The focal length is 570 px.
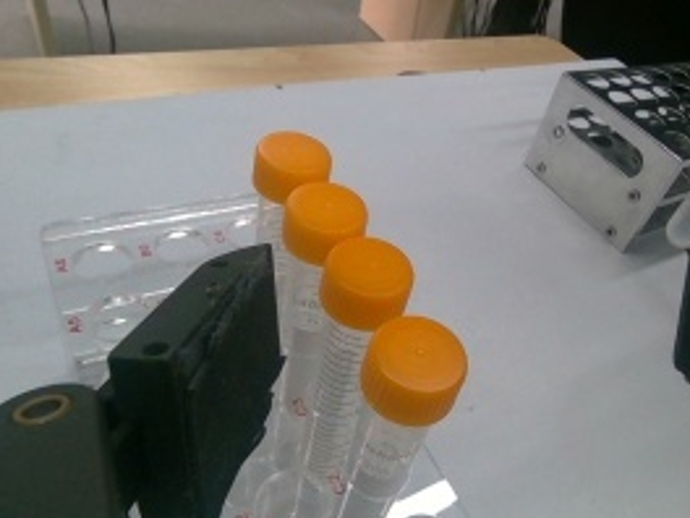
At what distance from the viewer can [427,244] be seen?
325 mm

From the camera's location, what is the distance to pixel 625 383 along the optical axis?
269 millimetres

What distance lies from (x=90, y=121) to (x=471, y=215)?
23.7 centimetres

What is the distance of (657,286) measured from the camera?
1.073 ft

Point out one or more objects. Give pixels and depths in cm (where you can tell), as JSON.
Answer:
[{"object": "metal rack", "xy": [652, 142], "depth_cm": 31.1}, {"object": "clear plastic rack", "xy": [113, 265]}]

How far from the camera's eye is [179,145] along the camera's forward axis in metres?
0.359

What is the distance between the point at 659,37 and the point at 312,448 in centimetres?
132.9

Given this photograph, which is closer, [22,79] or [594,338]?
[594,338]

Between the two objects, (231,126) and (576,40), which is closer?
(231,126)

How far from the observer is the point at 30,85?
0.418m

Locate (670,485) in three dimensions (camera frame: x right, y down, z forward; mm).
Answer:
(143, 100, 230)

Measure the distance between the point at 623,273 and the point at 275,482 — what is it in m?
0.271

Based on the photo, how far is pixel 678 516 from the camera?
220 millimetres

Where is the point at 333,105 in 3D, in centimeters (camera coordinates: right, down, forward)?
(-0.7, -11.2, 42.2)

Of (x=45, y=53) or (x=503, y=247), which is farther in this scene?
(x=45, y=53)

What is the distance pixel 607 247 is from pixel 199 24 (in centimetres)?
199.4

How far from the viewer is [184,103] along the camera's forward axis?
393 mm

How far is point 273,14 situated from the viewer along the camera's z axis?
2.224m
